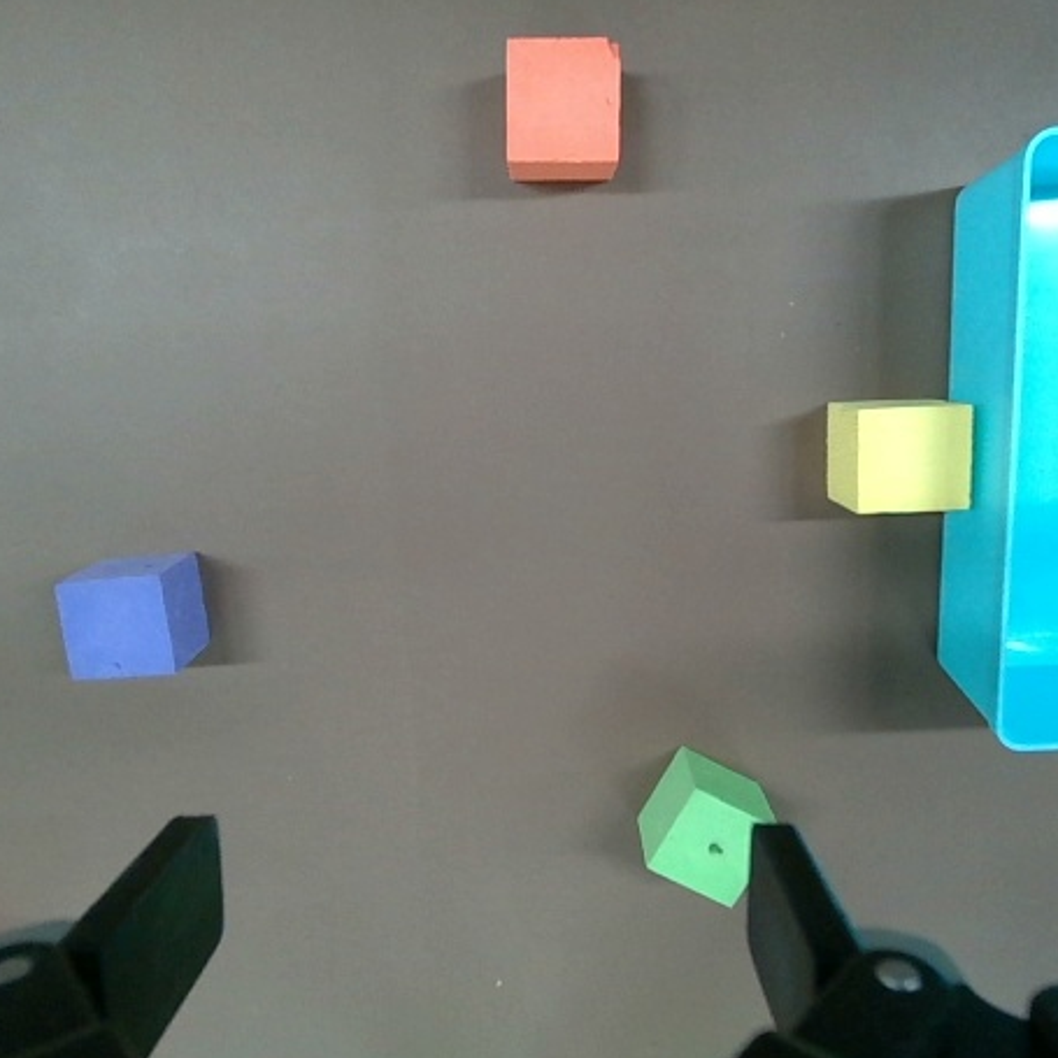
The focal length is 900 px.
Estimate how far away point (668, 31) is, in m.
0.513
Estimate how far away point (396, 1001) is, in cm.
63.0
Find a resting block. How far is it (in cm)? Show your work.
Location: (703, 808)
Edges: (678, 881), (732, 770)
Size in the image = √((732 - 678)² + (881 - 770)²) = 123 px
True size ≈ 7.8 cm
Distance from the camera = focal length × true size / size in the image = 900 × 7.8 / 123 = 57.1 cm
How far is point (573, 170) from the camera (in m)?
0.500
